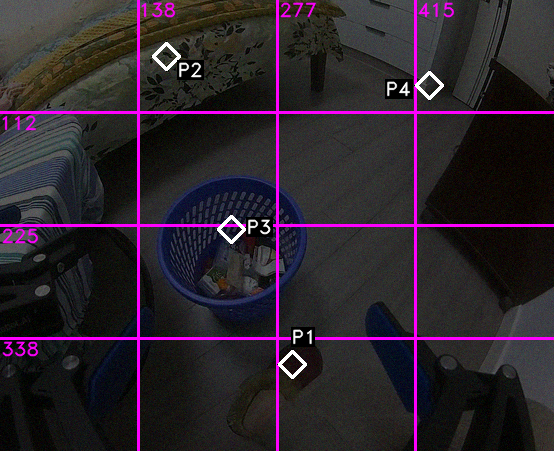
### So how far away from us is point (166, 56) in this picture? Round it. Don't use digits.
fifty-seven centimetres

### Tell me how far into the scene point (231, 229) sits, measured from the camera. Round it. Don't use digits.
fifty-nine centimetres

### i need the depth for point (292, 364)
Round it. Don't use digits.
forty-seven centimetres

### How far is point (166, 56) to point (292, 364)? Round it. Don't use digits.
eighty-six centimetres

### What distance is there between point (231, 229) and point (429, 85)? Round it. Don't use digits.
one hundred fifty-nine centimetres

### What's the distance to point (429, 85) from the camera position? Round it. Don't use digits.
one hundred twenty-six centimetres

